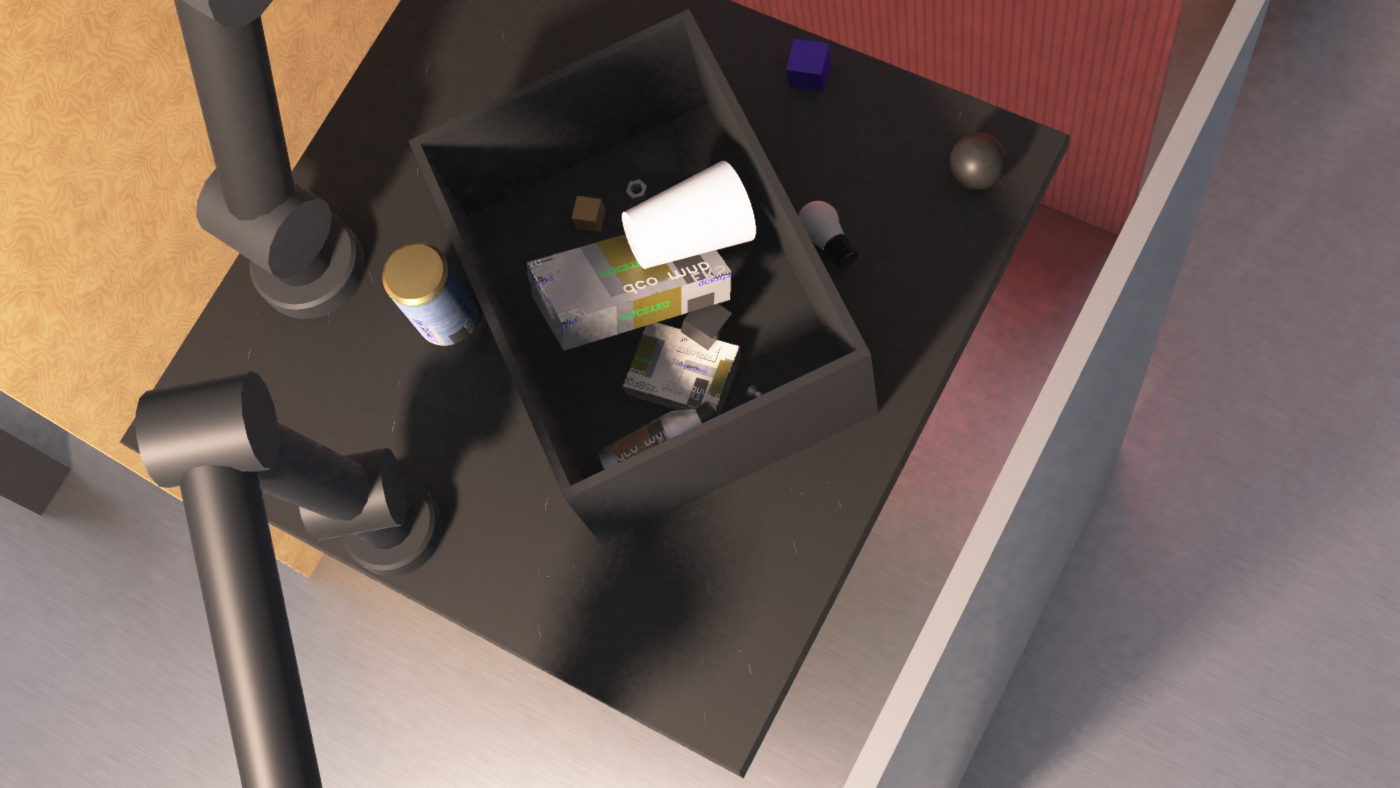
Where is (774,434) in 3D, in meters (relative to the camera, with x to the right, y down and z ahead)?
(0.070, 0.038, 1.579)

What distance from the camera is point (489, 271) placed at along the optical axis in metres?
1.740

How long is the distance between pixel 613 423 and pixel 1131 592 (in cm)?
111.0

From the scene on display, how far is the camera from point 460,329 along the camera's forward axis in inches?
67.61

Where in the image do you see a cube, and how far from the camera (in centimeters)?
(808, 65), 174.8 centimeters

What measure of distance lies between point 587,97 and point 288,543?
1.142 metres

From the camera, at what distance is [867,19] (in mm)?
2442

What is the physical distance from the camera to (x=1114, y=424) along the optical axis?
2.053 m

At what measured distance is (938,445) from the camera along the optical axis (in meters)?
2.601

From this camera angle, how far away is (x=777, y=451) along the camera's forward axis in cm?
162.8

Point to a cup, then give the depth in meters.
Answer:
(691, 218), 1.584 meters

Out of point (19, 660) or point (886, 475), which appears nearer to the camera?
point (886, 475)

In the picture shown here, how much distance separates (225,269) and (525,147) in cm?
56.5

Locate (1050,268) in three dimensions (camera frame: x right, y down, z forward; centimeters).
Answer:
(55.4, -19.8, 266.8)

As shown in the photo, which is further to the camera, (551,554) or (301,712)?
(551,554)

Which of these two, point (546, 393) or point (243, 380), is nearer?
point (243, 380)

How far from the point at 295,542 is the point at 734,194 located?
125.5 cm

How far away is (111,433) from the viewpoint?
2021 mm

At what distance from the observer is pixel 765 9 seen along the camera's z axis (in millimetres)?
2574
